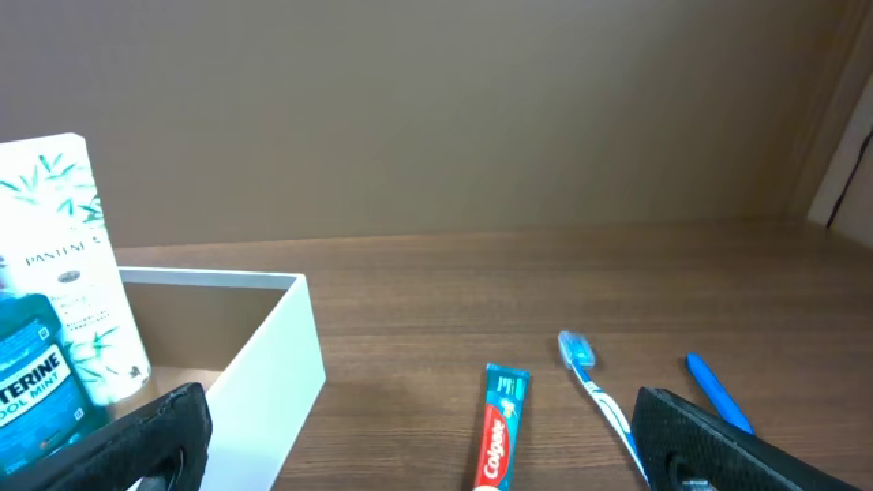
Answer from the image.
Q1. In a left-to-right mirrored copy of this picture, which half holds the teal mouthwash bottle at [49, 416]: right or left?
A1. right

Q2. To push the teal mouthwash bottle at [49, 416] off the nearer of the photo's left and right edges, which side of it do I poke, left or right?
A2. right

